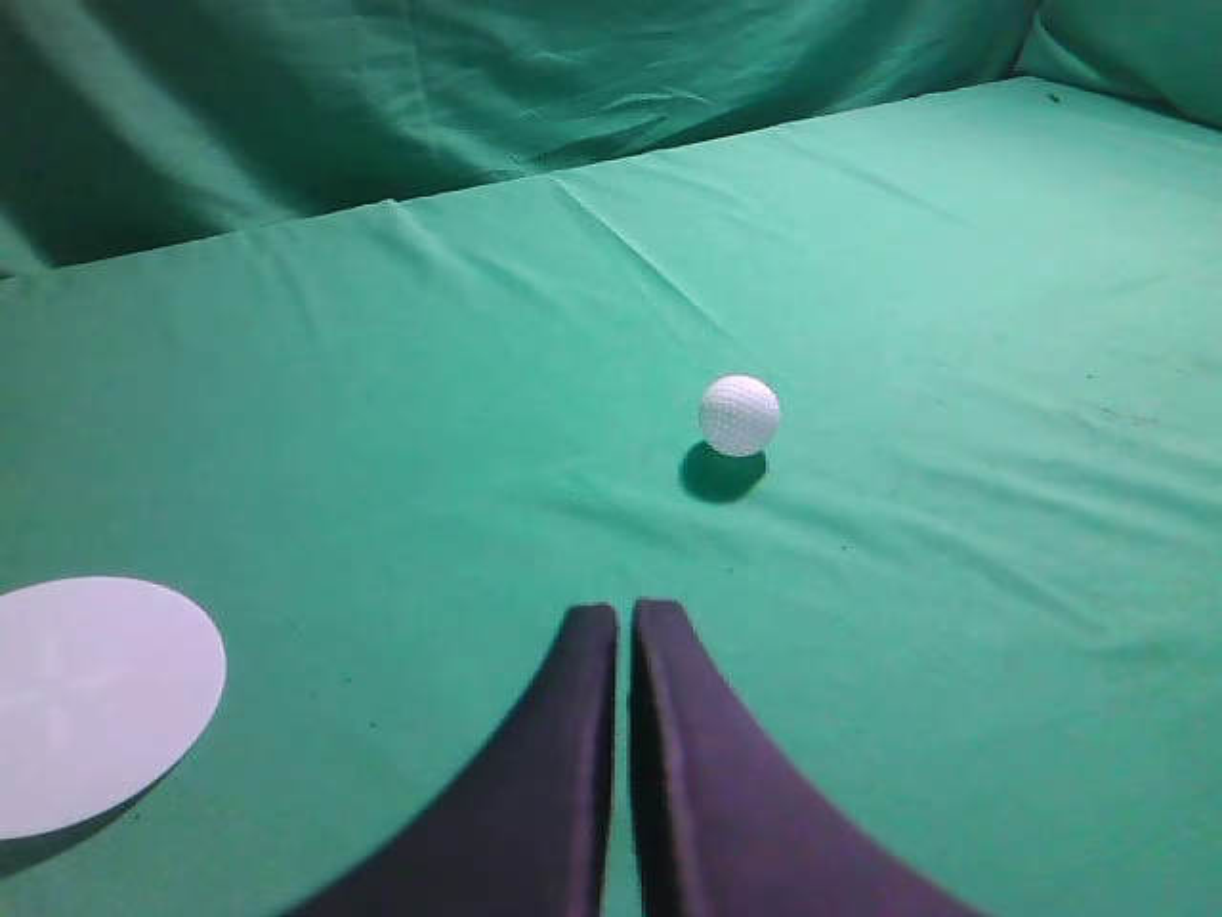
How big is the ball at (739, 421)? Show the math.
Real span ~ 3.9 cm
Endpoints: (739, 375), (739, 455)
Apparent span = 455 - 375 = 80 px
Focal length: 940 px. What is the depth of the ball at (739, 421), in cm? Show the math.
Depth = focal length * real span / apparent span = 940 * 3.9 / 80 = 45.8 cm
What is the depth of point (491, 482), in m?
0.461
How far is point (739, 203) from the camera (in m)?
0.727
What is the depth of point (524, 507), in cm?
44.5
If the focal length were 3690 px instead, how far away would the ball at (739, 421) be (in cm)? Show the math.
Depth = focal length * real span / apparent span = 3690 * 3.9 / 80 = 179.9 cm
